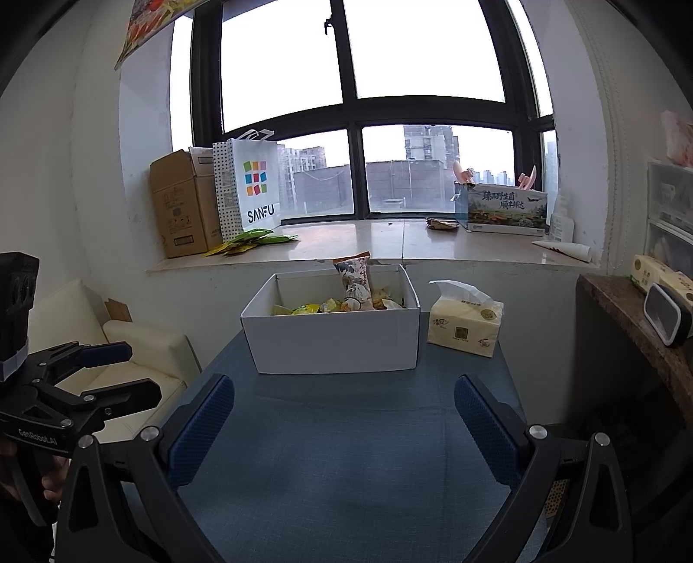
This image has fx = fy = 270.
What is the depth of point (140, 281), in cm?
81.8
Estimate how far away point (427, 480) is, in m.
0.247
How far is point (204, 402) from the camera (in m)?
0.081
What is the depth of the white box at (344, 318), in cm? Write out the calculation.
True size ≈ 28.0 cm
Edge pixels: (242, 323), (419, 316)
Size in pixels = sqrt((419 - 242)^2 + (323 - 316)^2) = 177 px
Depth = focal length * true size / size in pixels = 270 * 28.0 / 177 = 42.7 cm
